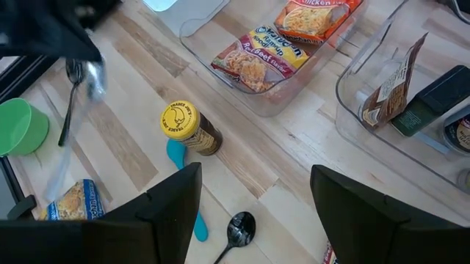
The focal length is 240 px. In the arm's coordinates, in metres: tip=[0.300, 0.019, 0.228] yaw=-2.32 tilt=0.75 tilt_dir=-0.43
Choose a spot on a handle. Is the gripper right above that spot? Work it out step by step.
Handle: at (229, 246)
Where the gripper would land: (291, 204)
Offset right in the picture ≈ -0.089 m
Offset up in the picture ≈ -0.057 m
Picture right, in the arm's axes = (cos(yaw), sin(yaw)) = (cos(-2.32), sin(-2.32)) = (-0.681, -0.732)
Picture up, in the arm's axes = (-sin(yaw), cos(yaw)) = (0.732, -0.681)
Move = offset right × picture right + offset up × picture up = -0.089 × (-0.681, -0.732) + (-0.057) × (0.732, -0.681) = (0.019, 0.104) m
Goal = tip + move = (0.300, 0.019) + (0.019, 0.104) = (0.319, 0.123) m
Distance to move = √(0.019² + 0.104²) = 0.106 m
Lined up (within 0.02 m)? 0.106 ≥ 0.02, so no
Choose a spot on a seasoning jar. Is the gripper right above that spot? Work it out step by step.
Seasoning jar: at (186, 127)
Where the gripper would land: (291, 204)
Offset right in the picture ≈ -0.109 m
Offset up in the picture ≈ 0.082 m
Picture right, in the arm's axes = (cos(yaw), sin(yaw)) = (cos(-2.32), sin(-2.32)) = (-0.681, -0.732)
Picture up, in the arm's axes = (-sin(yaw), cos(yaw)) = (0.732, -0.681)
Move = offset right × picture right + offset up × picture up = -0.109 × (-0.681, -0.732) + 0.082 × (0.732, -0.681) = (0.134, 0.024) m
Goal = tip + move = (0.300, 0.019) + (0.134, 0.024) = (0.434, 0.043) m
Distance to move = √(0.134² + 0.024²) = 0.136 m
Lined up (within 0.02 m)? 0.136 ≥ 0.02, so no
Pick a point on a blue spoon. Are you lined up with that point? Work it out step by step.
Blue spoon: at (200, 230)
Where the gripper would land: (291, 204)
Offset right in the picture ≈ -0.132 m
Offset up in the picture ≈ -0.036 m
Picture right, in the arm's axes = (cos(yaw), sin(yaw)) = (cos(-2.32), sin(-2.32)) = (-0.681, -0.732)
Picture up, in the arm's axes = (-sin(yaw), cos(yaw)) = (0.732, -0.681)
Move = offset right × picture right + offset up × picture up = -0.132 × (-0.681, -0.732) + (-0.036) × (0.732, -0.681) = (0.064, 0.121) m
Goal = tip + move = (0.300, 0.019) + (0.064, 0.121) = (0.364, 0.140) m
Distance to move = √(0.064² + 0.121²) = 0.137 m
Lined up (within 0.02 m)? 0.137 ≥ 0.02, so no
